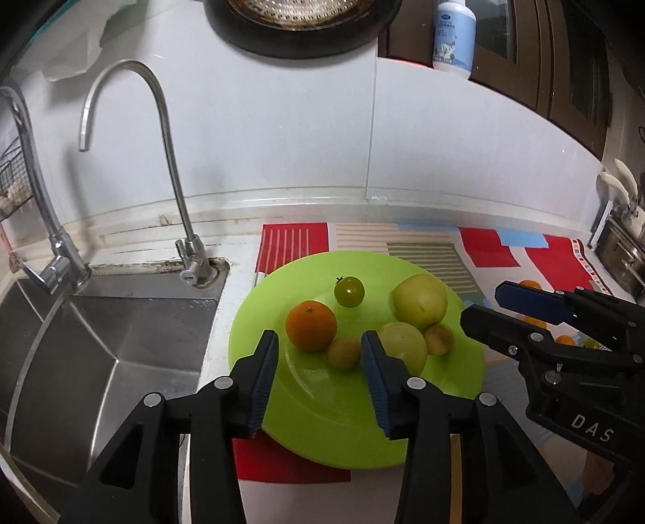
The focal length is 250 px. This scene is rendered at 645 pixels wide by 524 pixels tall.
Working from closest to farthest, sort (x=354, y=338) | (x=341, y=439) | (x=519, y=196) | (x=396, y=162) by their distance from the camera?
(x=341, y=439) < (x=354, y=338) < (x=396, y=162) < (x=519, y=196)

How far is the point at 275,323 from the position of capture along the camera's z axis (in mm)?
207

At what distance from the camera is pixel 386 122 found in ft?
0.86

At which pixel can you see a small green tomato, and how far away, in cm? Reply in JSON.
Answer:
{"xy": [348, 291], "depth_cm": 22.3}

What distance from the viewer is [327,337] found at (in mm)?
184

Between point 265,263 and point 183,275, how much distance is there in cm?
9.5

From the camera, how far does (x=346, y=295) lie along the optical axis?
0.732ft

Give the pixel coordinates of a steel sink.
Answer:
(105, 343)

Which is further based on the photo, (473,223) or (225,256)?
(473,223)

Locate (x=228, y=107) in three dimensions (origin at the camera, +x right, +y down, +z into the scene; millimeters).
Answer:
(-110, -204, 237)

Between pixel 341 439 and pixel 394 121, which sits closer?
pixel 341 439

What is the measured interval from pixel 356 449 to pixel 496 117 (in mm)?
431

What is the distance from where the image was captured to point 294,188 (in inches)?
12.62

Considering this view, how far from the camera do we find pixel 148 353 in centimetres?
21.4

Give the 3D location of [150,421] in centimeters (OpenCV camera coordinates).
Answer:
(-5.2, 4.5, 5.2)

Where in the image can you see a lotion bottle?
(453, 36)

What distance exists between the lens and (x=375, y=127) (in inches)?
10.50

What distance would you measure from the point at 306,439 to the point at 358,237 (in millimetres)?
247

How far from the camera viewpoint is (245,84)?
0.721 ft

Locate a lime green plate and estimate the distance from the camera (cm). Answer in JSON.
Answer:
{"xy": [322, 419], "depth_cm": 14.7}

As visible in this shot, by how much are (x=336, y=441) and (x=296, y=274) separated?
0.16m

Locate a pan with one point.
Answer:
(302, 24)
